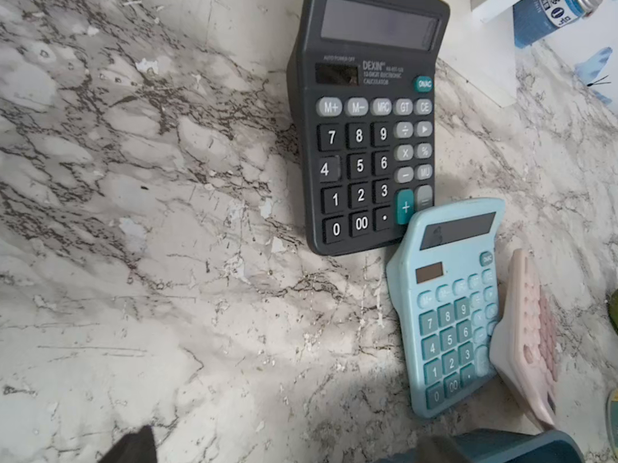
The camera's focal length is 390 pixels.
Question: Using the usual image convention with the origin at the top-left corner, which has a smaller row index: the keys-up blue calculator near [440, 271] or the black calculator near [360, 71]? Answer in JSON.
Answer: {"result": "the black calculator"}

Question: Compared with the right side of the image, does the left side show less or more of the keys-up blue calculator near [440, 271]? Answer in JSON.
Answer: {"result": "less"}

